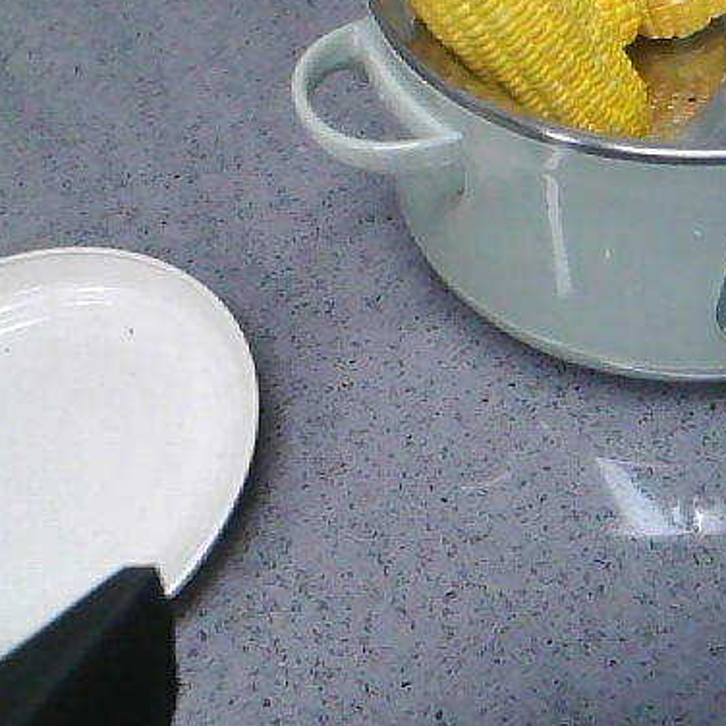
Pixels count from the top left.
Query: How far am I from the white plate at x=68, y=390, measured at the fingertips?
Result: about 331 millimetres
Query: Which way must you shift to be aligned with the corn at x=518, y=18: left or right?
Result: right
Query: How much further along its pointing direction must the tool tip go to reach the level of the corn at x=518, y=18?
Result: about 224 millimetres
